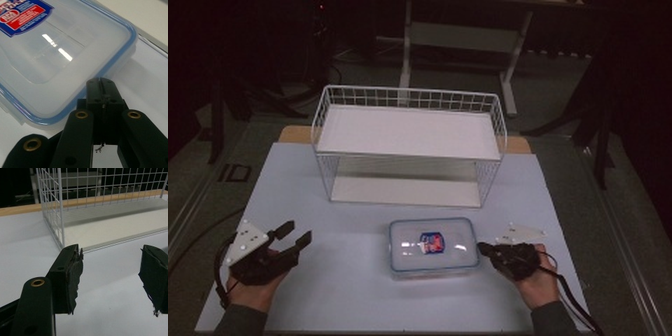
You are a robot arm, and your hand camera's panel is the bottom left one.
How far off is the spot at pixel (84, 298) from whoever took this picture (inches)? Estimated at 8.5 inches.
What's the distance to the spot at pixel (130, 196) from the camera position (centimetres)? Looks like 56.7 centimetres.
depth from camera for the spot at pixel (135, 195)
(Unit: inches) 23.1 inches, roughly.
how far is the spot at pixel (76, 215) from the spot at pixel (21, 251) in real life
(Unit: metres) My estimate is 0.153 metres.
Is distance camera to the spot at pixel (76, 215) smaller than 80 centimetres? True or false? True.
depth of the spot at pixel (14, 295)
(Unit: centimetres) About 21.9 centimetres.
